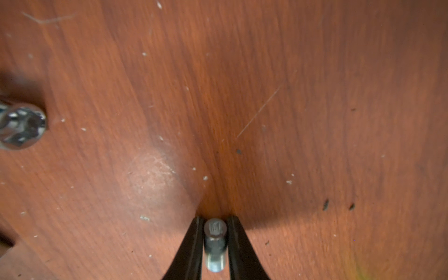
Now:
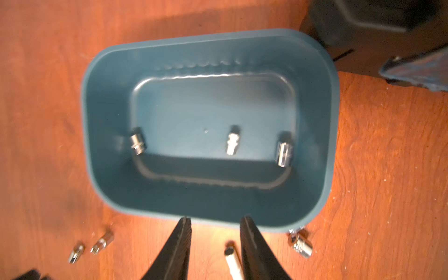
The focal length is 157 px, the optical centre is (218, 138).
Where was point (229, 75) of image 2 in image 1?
out of view
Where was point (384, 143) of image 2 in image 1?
out of view
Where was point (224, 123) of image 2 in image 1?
out of view
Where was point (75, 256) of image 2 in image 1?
out of view
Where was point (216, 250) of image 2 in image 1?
out of view
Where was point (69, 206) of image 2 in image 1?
out of view
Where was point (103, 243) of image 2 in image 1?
out of view
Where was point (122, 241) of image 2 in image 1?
out of view
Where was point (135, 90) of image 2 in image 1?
out of view
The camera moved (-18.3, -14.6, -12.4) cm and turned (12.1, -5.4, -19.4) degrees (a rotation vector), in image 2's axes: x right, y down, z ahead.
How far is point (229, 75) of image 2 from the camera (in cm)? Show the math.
Same point in image 1: out of view, so can't triangulate
Estimated depth ~ 19.7 cm
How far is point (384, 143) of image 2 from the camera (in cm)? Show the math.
Same point in image 1: out of view, so can't triangulate
Estimated depth ~ 17.8 cm
